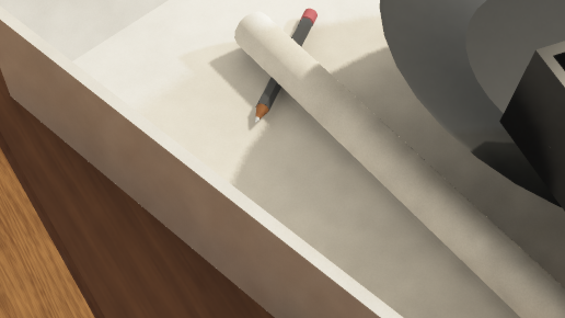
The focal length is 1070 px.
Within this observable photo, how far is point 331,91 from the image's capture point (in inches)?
23.64

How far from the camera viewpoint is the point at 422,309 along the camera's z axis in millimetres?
530

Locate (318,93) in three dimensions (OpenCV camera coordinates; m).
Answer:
(0.020, -0.037, 0.603)

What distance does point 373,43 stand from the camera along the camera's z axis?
0.662m

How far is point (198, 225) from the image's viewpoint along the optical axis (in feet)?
1.776

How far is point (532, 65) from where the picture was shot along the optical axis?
459 millimetres

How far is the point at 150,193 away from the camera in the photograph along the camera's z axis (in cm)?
56.8

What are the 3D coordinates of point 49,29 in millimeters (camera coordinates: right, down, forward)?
(-139, -77, 642)

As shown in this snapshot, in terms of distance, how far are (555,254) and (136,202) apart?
228 mm

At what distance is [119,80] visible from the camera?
0.654 m

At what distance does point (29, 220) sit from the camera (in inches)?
71.62

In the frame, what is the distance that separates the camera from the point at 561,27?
58.8 cm

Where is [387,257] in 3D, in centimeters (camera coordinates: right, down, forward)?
(5.4, 5.1, 55.3)
